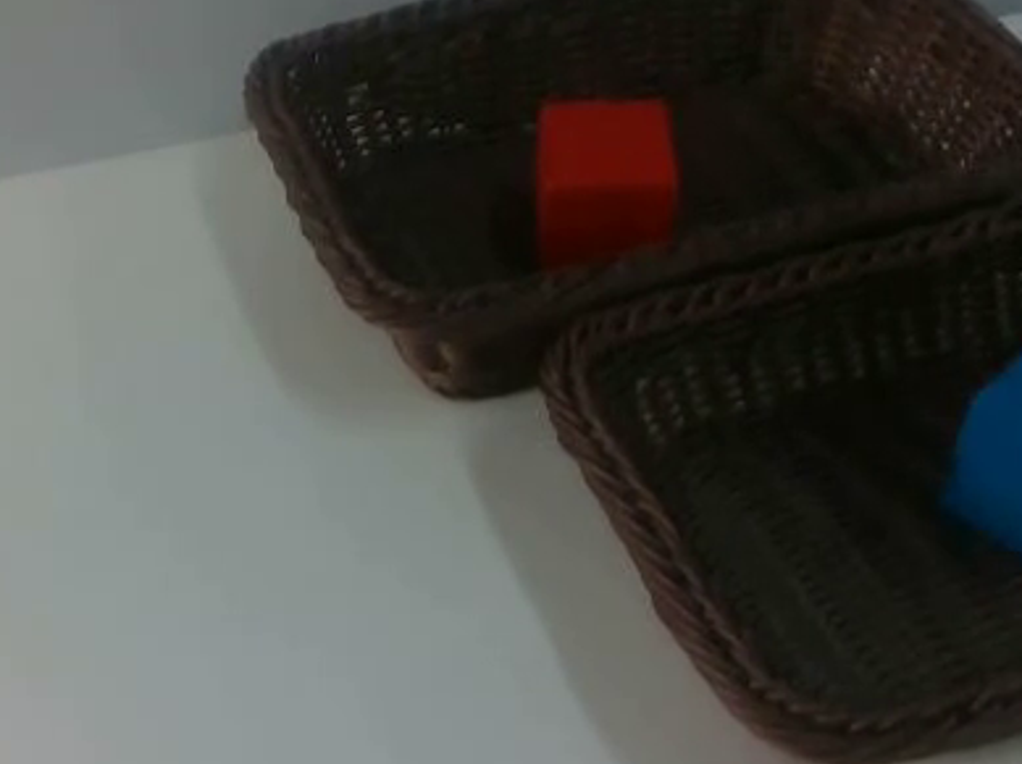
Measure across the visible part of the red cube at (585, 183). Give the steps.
Real span ~ 5.1 cm
Endpoints: (536, 186), (675, 180)
Span in the image = sqrt((675 - 536)**2 + (186 - 180)**2) = 139 px
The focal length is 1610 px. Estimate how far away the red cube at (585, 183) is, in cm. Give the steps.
Distance from the camera = focal length * real span / span in the image = 1610 * 5.1 / 139 = 59.1 cm
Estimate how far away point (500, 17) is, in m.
0.68
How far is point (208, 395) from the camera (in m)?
0.64
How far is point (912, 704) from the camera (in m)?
0.45
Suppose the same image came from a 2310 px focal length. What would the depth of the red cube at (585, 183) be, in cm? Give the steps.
Distance from the camera = focal length * real span / span in the image = 2310 * 5.1 / 139 = 84.8 cm
